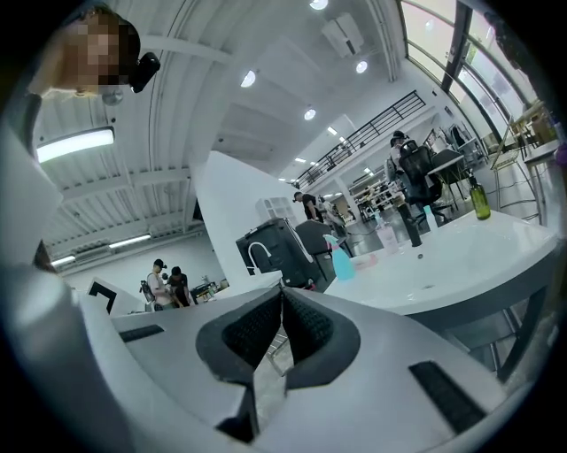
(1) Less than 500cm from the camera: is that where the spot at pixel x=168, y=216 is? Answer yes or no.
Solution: yes
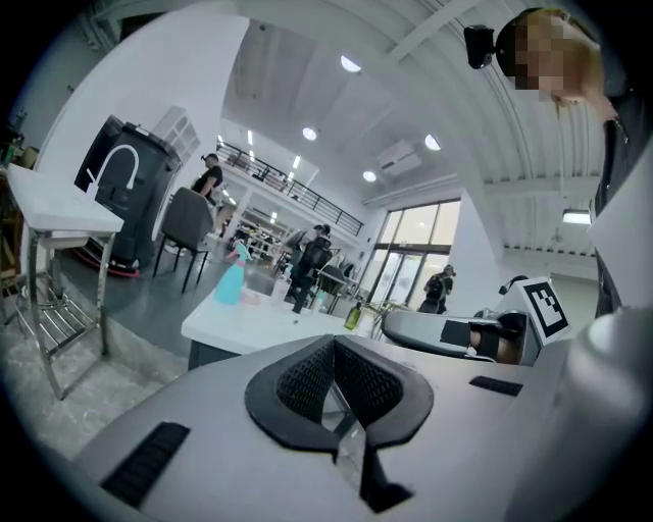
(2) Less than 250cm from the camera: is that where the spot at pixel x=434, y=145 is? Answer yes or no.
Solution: no
